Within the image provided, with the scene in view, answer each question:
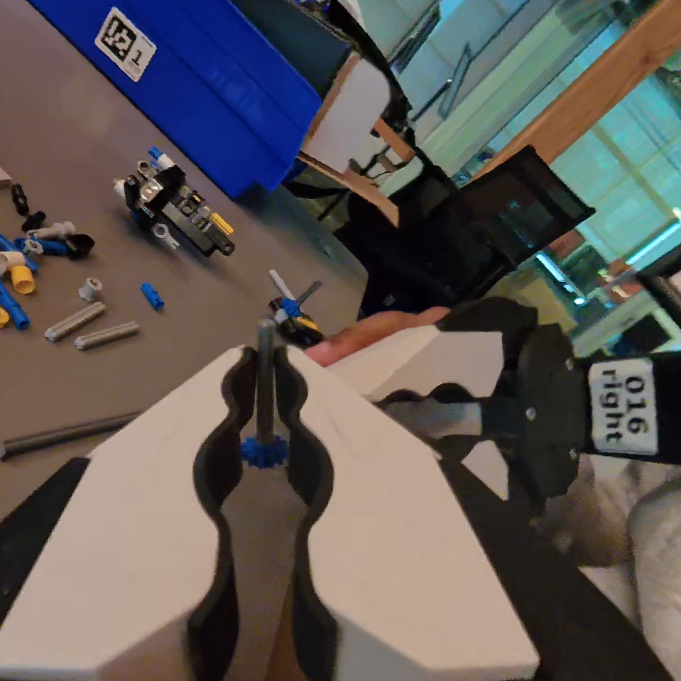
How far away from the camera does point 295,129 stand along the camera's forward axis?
445 millimetres

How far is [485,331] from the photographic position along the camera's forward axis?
22.3 cm

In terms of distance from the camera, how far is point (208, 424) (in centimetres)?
9.9

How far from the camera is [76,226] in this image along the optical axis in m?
0.270

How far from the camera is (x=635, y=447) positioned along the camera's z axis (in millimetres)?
248

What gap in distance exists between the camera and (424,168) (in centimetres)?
252.7

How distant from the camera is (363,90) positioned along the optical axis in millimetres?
494

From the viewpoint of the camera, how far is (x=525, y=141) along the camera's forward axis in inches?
108.66

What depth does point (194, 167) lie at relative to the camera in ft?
1.524

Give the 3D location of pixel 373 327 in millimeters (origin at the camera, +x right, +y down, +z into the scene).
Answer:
(11, -4, 231)
